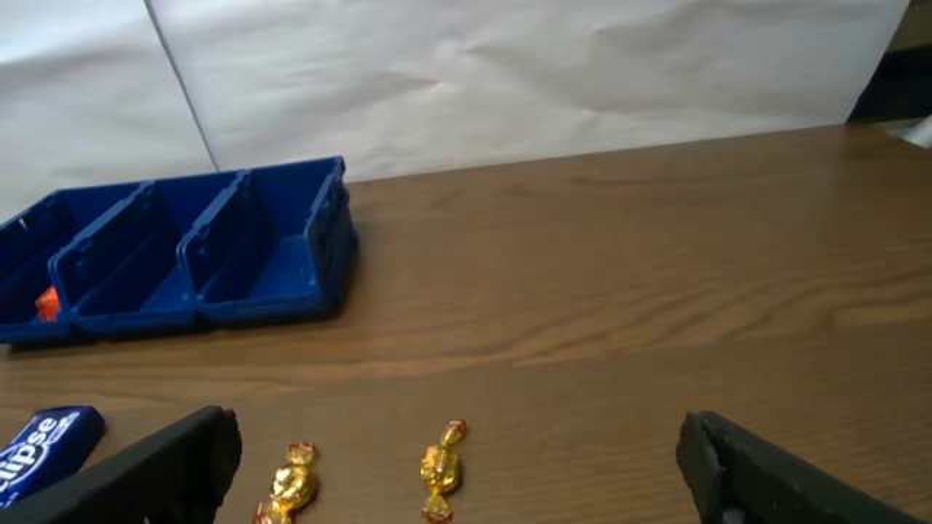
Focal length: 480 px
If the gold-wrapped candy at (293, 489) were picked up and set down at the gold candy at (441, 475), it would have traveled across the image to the right.
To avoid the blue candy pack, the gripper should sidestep right.
